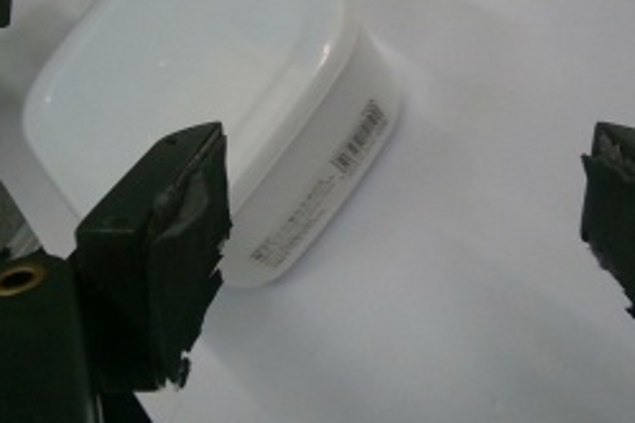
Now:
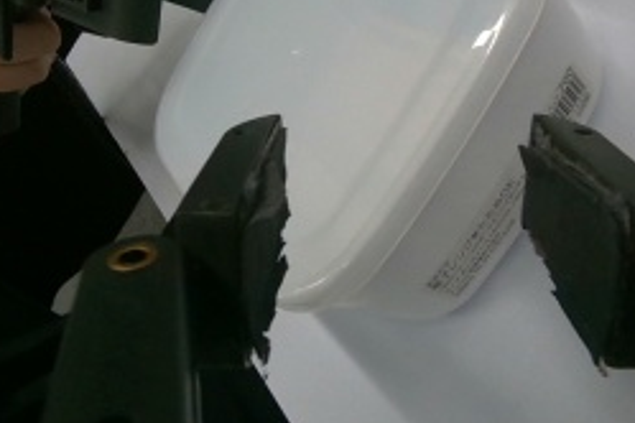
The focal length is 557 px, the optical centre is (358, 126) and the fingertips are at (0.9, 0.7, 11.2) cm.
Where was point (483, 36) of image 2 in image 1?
[311, 64]
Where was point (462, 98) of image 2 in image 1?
[286, 113]
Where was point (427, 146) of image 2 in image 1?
[257, 146]
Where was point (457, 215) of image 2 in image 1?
[277, 204]
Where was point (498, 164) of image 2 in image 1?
[313, 165]
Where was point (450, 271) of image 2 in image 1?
[269, 246]
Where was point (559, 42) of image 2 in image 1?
[364, 77]
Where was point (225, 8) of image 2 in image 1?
[102, 15]
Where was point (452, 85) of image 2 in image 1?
[284, 99]
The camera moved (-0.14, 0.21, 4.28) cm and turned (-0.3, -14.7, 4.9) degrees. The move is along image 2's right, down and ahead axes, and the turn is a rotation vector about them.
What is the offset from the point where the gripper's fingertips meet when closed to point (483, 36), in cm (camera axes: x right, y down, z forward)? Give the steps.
Match in image 1: (311, 64)
Lens distortion: small
With the camera's turn undone = (311, 64) rotated by (0.3, 14.7, -4.9) degrees = (449, 58)
Parallax in x = 449 - 483 = -34 px
Pixels from centre = 449 - 358 = 91 px
Depth = (focal length × move right - pixels from centre × move ahead) / parallax = (557 × (-0.14) - 91 × 4.28) / (-34) = (-77.98 - 389.48) / (-34) = -467.46 / (-34) = 13.7 cm
Right of the camera = (x - centre x) × depth / focal length = (483 - 358) × 13.7 / 557 = 3.1 cm
Down from the camera = (y - centre y) × depth / focal length = (36 - 126) × 13.7 / 557 = -2.2 cm
From the fingertips = (right, down, depth) - fingertips = (3.1, -2.2, 13.7) - (0.9, 0.7, 11.2) = (2.2, -2.9, 2.5) cm
Between the fingers? no
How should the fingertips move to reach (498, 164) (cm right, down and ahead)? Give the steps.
Match in image 1: (313, 165)
Lens distortion: small
With the camera's turn undone = (313, 165) rotated by (0.3, 14.7, -4.9) degrees = (460, 160)
Parallax in x = 460 - 498 = -38 px
Pixels from centre = 460 - 358 = 102 px
Depth = (focal length × move right - pixels from centre × move ahead) / parallax = (557 × (-0.14) - 102 × 4.28) / (-38) = (-77.98 - 436.56) / (-38) = -514.54 / (-38) = 13.5 cm
Right of the camera = (x - centre x) × depth / focal length = (498 - 358) × 13.5 / 557 = 3.4 cm
Down from the camera = (y - centre y) × depth / focal length = (164 - 126) × 13.5 / 557 = 0.9 cm
From the fingertips = (right, down, depth) - fingertips = (3.4, 0.9, 13.5) - (0.9, 0.7, 11.2) = (2.5, 0.2, 2.3) cm
Between the fingers? no
